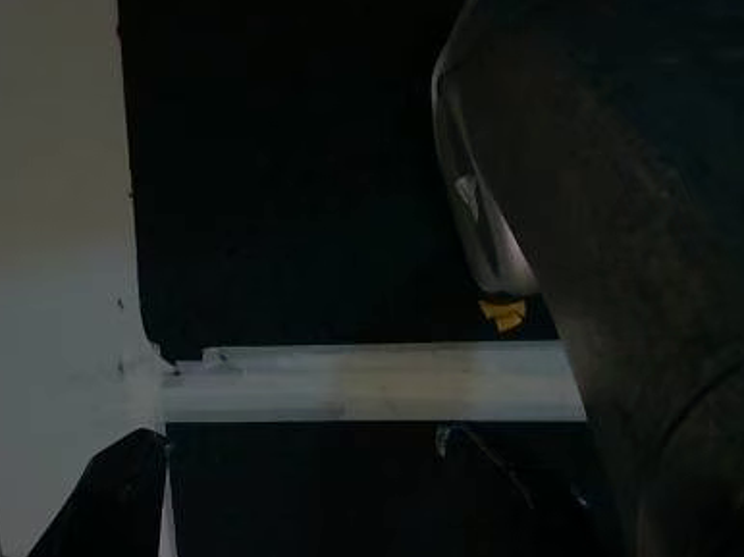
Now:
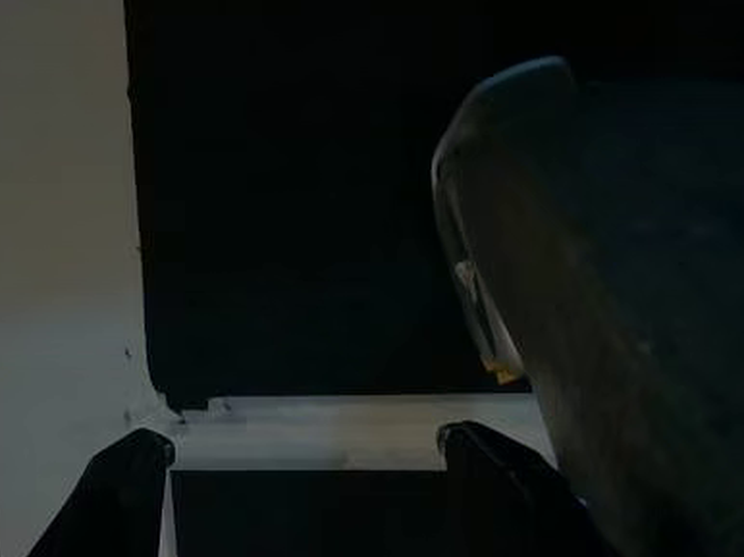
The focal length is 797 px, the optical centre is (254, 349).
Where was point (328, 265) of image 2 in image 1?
[324, 209]
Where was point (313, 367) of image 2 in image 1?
[309, 315]
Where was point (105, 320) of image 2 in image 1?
[96, 270]
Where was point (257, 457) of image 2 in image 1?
[253, 409]
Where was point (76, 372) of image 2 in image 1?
[68, 324]
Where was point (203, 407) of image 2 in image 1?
[198, 358]
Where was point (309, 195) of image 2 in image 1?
[304, 137]
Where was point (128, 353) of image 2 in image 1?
[120, 304]
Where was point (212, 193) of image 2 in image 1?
[205, 136]
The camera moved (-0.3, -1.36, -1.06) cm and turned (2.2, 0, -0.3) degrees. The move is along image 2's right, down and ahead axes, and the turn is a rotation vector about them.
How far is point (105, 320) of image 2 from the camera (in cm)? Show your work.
In image 1: (96, 270)
Lens distortion: small
Corrected for the turn = (96, 270) rotated by (-2.2, 0, 0.3) degrees = (97, 300)
Shift in y = 300 - 320 = -20 px
Pixels from centre = 300 - 349 = -49 px
Depth = (focal length * move down - pixels from centre * move ahead) / shift = (797 * (-1.36) - (-49) * (-1.06)) / (-20) = (-1083.92 - 51.94) / (-20) = -1135.86 / (-20) = 56.8 cm
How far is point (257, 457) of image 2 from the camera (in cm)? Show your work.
In image 1: (253, 409)
Lens distortion: small
Corrected for the turn = (253, 409) rotated by (-2.2, 0, 0.3) degrees = (253, 440)
Shift in y = 440 - 457 = -17 px
Pixels from centre = 440 - 349 = 91 px
Depth = (focal length * move down - pixels from centre * move ahead) / shift = (797 * (-1.36) - 91 * (-1.06)) / (-17) = (-1083.92 - (-96.46)) / (-17) = -987.46 / (-17) = 58.1 cm
